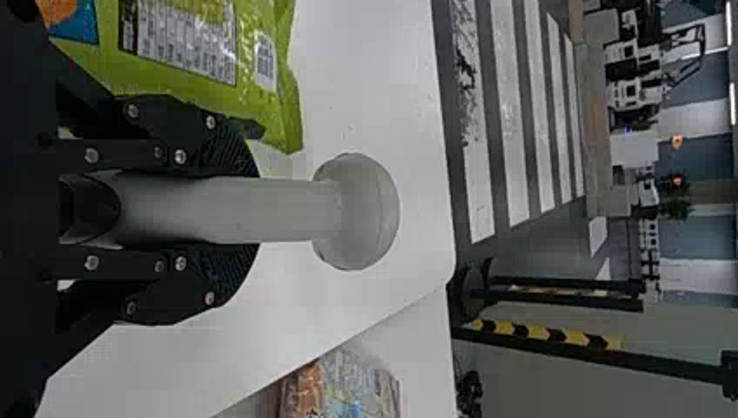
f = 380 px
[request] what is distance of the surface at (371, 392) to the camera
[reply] Approximately 412mm.
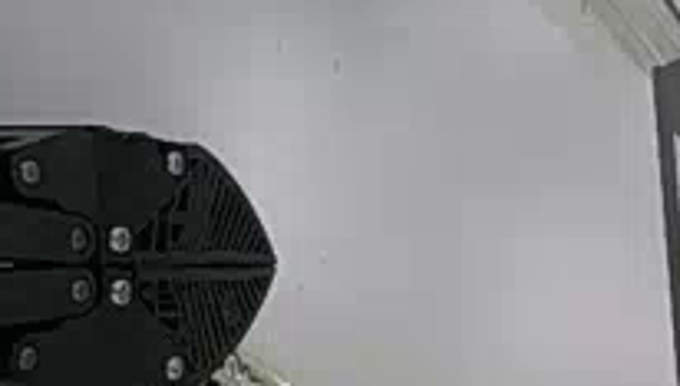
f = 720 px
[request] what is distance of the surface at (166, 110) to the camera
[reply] Approximately 239mm.
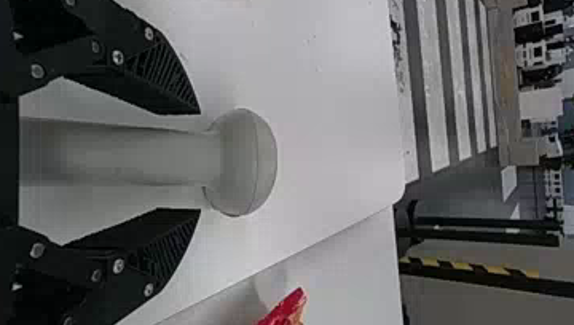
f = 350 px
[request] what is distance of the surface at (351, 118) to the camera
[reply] Approximately 423mm.
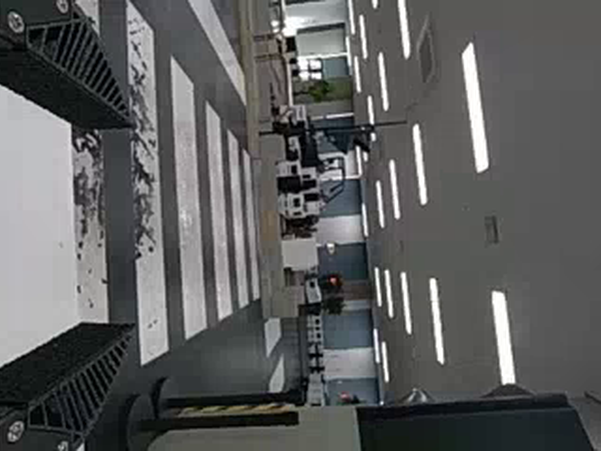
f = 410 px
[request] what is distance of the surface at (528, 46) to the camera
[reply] Approximately 3071mm.
